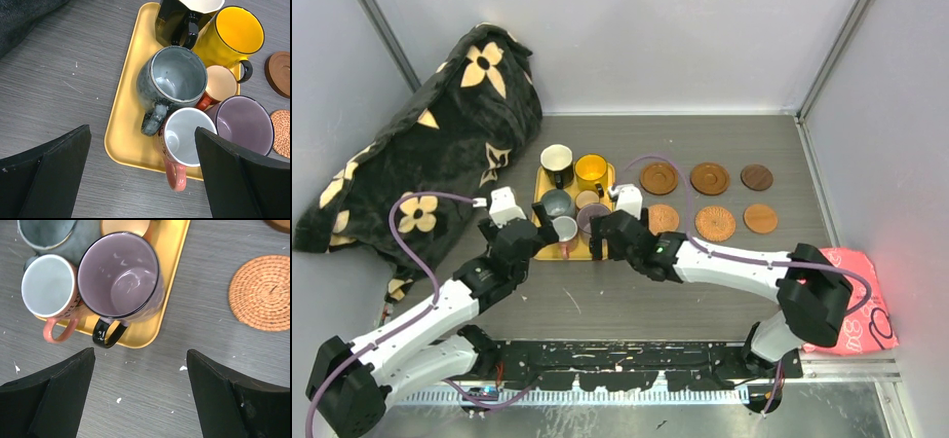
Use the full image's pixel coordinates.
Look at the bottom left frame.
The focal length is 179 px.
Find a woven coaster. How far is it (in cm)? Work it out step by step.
Pixel: (265, 293)
Edge pixels: (259, 257), (259, 329)
Size in the image = 329 - 257 = 72 px
True size ≈ 9.3 cm
Distance from the camera = focal length * true size / size in the image = 179 * 9.3 / 72 = 23.1 cm
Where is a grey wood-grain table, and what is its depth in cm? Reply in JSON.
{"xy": [158, 402], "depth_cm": 25.2}
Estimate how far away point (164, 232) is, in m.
0.256
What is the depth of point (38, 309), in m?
0.203
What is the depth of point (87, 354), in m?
0.132
